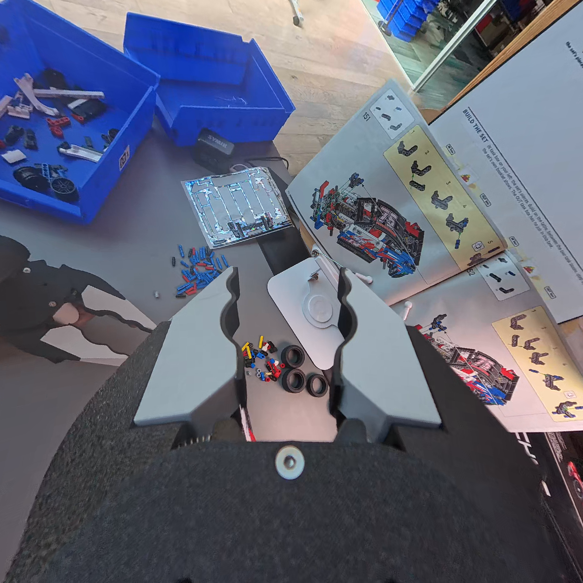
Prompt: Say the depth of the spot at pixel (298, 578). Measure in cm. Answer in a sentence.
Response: The depth is 3.7 centimetres.

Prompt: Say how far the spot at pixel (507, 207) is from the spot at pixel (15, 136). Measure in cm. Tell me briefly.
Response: 71.2 centimetres

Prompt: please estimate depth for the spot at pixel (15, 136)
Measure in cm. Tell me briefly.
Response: Close to 38.9 centimetres.

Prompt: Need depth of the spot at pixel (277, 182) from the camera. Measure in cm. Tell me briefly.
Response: Looks like 58.5 centimetres.

